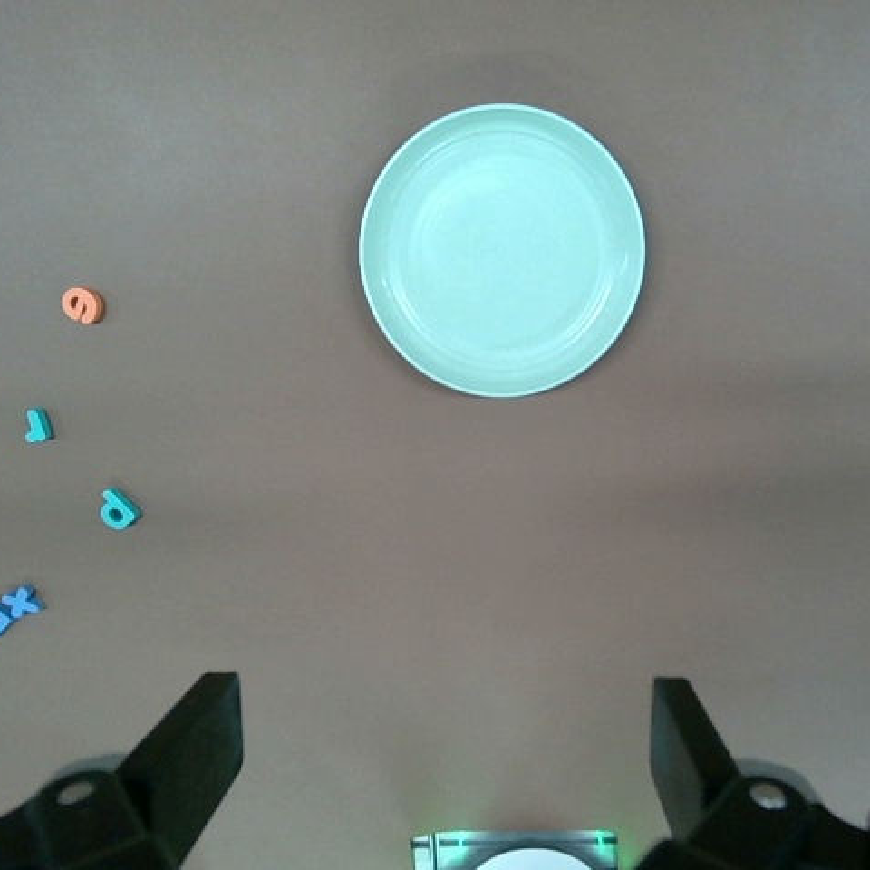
Tell me if the blue plate is wider than 10 centimeters. Answer: Yes
depth from camera for the blue plate
A rough figure will do. Answer: About 50 centimeters
